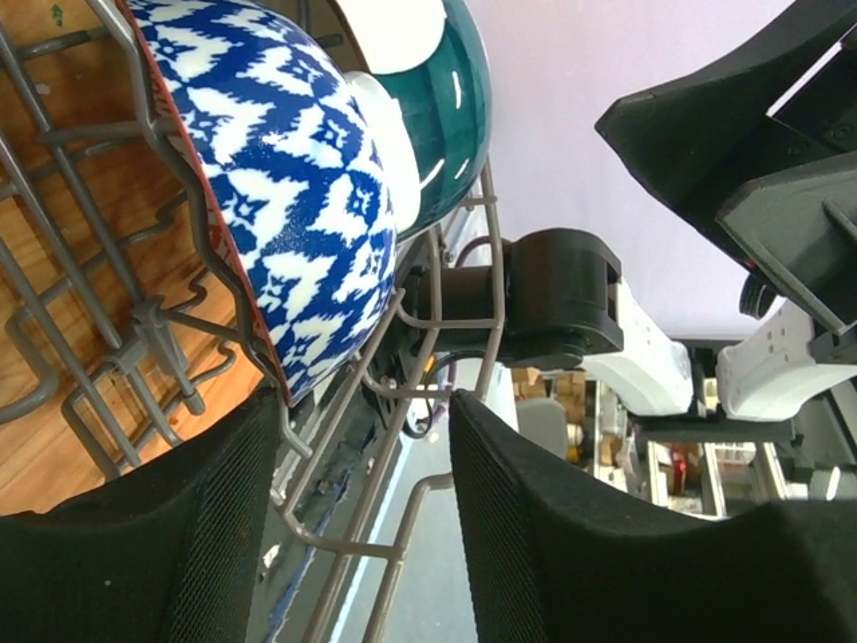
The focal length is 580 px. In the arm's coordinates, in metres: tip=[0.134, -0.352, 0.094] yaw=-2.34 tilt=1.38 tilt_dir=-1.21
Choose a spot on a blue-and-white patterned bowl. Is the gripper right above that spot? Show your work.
Blue-and-white patterned bowl: at (256, 94)
Going straight down, the gripper lands at: (110, 404)
Offset right in the picture ≈ -0.055 m, after correcting for the viewing angle (in raw pixels, the point is right of the landing spot)
Offset up in the picture ≈ 0.053 m
Picture right, in the arm's axes = (cos(yaw), sin(yaw)) = (cos(-2.34), sin(-2.34)) = (-0.696, -0.718)
Picture up, in the arm's axes = (-sin(yaw), cos(yaw)) = (0.718, -0.696)
Move = offset right × picture right + offset up × picture up = -0.055 × (-0.696, -0.718) + 0.053 × (0.718, -0.696) = (0.076, 0.003) m
Goal = tip + move = (0.134, -0.352) + (0.076, 0.003) = (0.210, -0.349) m
Length of the move = √(0.076² + 0.003²) = 0.076 m
Lined up (within 0.02 m)? 0.076 ≥ 0.02, so no
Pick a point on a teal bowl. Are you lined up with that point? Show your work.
Teal bowl: at (442, 93)
Going straight down, the gripper lands at: (110, 404)
Offset right in the picture ≈ 0.012 m
Offset up in the picture ≈ 0.091 m
Picture right, in the arm's axes = (cos(yaw), sin(yaw)) = (cos(-2.34), sin(-2.34)) = (-0.696, -0.718)
Picture up, in the arm's axes = (-sin(yaw), cos(yaw)) = (0.718, -0.696)
Move = offset right × picture right + offset up × picture up = 0.012 × (-0.696, -0.718) + 0.091 × (0.718, -0.696) = (0.057, -0.072) m
Goal = tip + move = (0.134, -0.352) + (0.057, -0.072) = (0.191, -0.424) m
Length of the move = √(0.057² + (-0.072)²) = 0.092 m
Lined up (within 0.02 m)? 0.092 ≥ 0.02, so no
